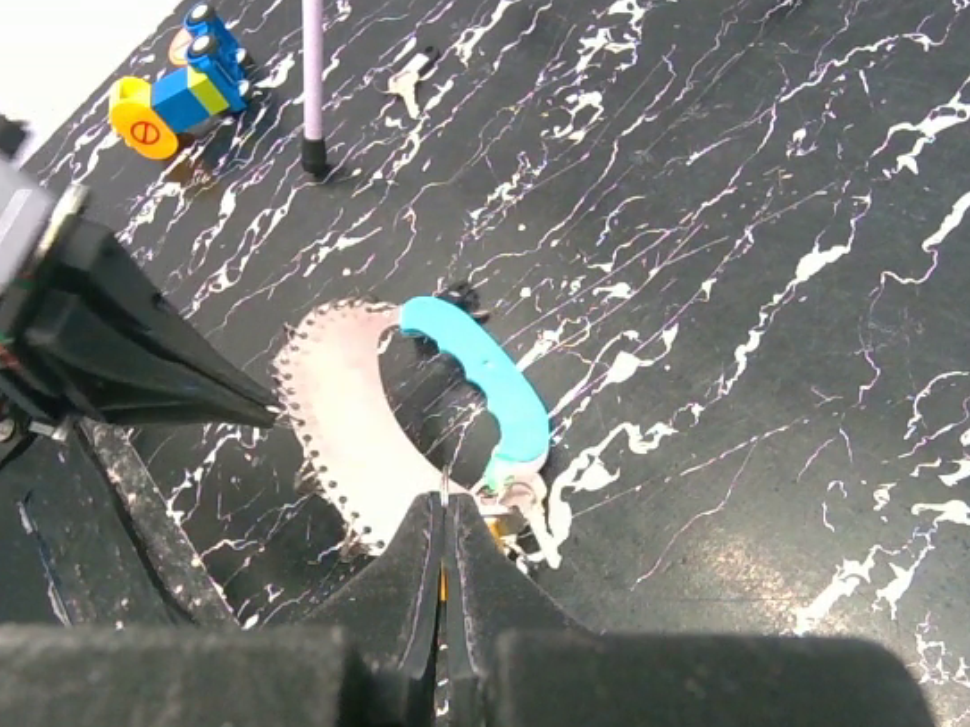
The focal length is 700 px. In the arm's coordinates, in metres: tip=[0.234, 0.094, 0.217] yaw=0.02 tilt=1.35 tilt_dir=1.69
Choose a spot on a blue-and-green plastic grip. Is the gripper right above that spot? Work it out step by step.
Blue-and-green plastic grip: pixel (513, 401)
Spot straight below the gripper: (622, 649)
Error right in the image ≈ -0.042 m
Error up in the image ≈ 0.129 m
Image right, in the arm's axes = (cos(yaw), sin(yaw)) = (cos(0.02), sin(0.02)) = (1.000, 0.020)
Image up, in the arm's axes = (-sin(yaw), cos(yaw)) = (-0.020, 1.000)
Move = error right * image right + error up * image up = -0.042 * (1.000, 0.020) + 0.129 * (-0.020, 1.000) = (-0.045, 0.128) m
Goal = tip + move = (0.234, 0.094) + (-0.045, 0.128) = (0.189, 0.222) m
Length of the move = sqrt((-0.045)^2 + 0.128^2) = 0.136 m
Lined up (within 0.02 m)? 0.136 >= 0.02, so no
